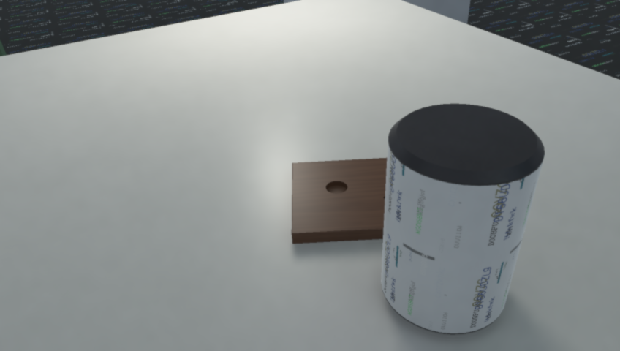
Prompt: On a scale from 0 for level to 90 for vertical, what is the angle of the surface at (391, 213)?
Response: 90°.

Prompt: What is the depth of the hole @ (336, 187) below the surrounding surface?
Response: 0.4 cm.

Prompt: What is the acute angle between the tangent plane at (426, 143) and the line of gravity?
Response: 90°.

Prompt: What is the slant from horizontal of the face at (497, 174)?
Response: 45°.

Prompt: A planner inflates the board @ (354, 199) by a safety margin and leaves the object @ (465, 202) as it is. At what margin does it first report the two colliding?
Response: 1.1 cm.

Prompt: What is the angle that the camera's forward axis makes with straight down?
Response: 56°.

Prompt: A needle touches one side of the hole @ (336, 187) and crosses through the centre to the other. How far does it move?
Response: 1.7 cm.

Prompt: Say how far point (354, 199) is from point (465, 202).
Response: 15.1 cm.

